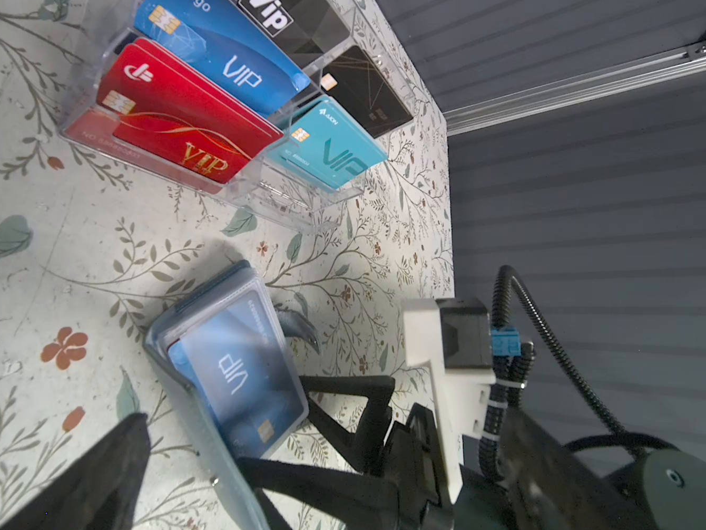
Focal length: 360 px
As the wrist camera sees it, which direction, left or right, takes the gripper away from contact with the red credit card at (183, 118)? Right
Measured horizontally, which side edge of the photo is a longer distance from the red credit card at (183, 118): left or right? Right
